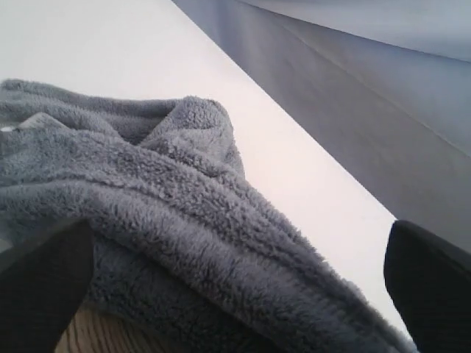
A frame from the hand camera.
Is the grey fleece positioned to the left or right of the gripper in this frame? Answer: Left.
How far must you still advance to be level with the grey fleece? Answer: About 0.9 cm.
